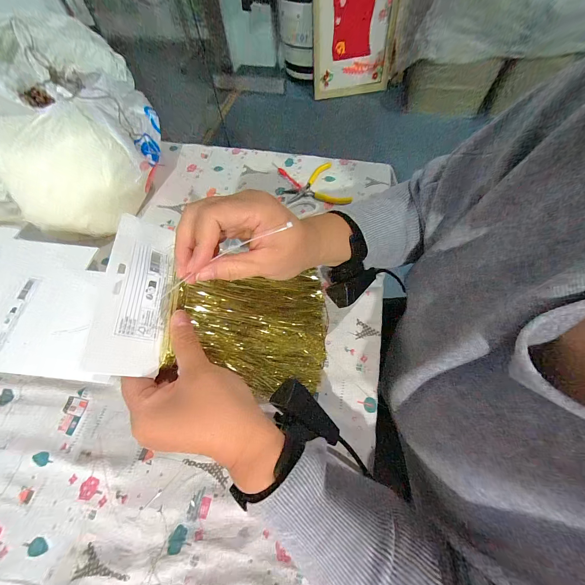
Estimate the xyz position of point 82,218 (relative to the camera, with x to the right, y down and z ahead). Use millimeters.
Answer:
(-309, -109, 385)

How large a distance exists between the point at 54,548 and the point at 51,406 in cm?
13.9

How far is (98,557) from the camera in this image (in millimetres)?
247

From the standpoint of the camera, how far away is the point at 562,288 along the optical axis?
16.6cm

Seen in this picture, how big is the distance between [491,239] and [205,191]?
43.7cm

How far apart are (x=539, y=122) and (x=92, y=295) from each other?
0.47 metres

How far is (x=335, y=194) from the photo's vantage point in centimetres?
44.8

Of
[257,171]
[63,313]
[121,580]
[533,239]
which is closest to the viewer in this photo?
[533,239]

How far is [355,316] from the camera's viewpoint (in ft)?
1.14

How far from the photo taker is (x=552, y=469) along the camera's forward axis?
0.16 meters

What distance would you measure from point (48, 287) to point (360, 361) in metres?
0.40

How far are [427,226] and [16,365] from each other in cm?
48.3

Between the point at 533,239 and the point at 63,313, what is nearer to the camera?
the point at 533,239

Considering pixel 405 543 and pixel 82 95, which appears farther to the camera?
pixel 82 95

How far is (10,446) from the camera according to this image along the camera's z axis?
293mm

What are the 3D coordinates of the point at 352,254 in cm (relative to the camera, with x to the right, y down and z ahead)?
(6.7, -4.3, 29.2)

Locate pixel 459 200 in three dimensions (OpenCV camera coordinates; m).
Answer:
(0.166, -0.091, 0.260)

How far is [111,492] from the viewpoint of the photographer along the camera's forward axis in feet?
0.89

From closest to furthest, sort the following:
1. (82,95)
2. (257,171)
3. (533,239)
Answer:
(533,239) → (82,95) → (257,171)

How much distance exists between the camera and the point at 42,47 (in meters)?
0.65

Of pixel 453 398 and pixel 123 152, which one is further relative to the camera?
pixel 123 152

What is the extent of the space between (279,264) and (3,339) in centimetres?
33.3

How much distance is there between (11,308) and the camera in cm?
31.0
